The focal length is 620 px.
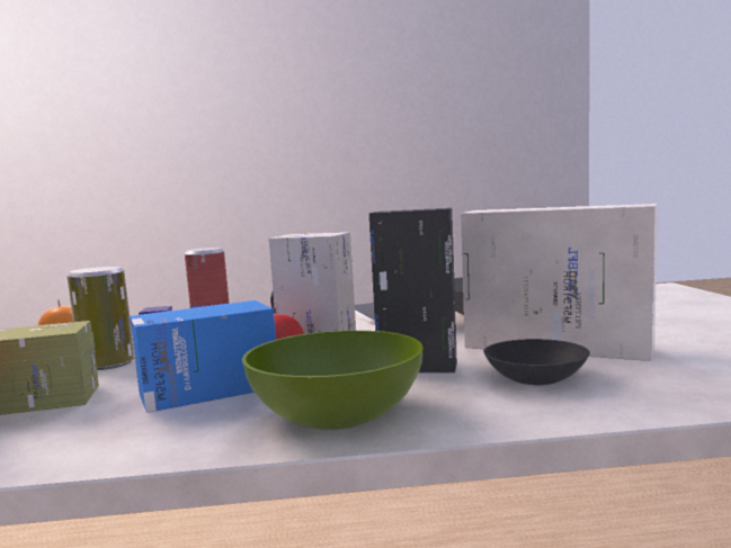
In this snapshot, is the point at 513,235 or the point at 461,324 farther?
the point at 461,324

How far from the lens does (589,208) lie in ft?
2.210

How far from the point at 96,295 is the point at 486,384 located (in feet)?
1.546

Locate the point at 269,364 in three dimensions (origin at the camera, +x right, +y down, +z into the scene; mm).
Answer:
(-92, 86, 587)

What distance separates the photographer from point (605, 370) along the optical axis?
0.641 metres

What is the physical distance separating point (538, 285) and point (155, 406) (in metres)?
0.435

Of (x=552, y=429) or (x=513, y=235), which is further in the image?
(x=513, y=235)

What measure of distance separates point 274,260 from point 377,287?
17.7 centimetres

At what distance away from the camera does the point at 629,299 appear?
66.7 centimetres

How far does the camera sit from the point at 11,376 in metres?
0.608

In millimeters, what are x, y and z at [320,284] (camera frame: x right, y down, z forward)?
(-56, 13, 766)

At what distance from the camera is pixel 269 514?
183.3 cm

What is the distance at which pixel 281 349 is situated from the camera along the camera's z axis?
603 millimetres

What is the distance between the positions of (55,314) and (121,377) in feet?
0.747

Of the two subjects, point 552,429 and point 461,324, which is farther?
point 461,324

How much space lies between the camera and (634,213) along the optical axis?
2.142ft

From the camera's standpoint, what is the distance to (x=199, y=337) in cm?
60.6
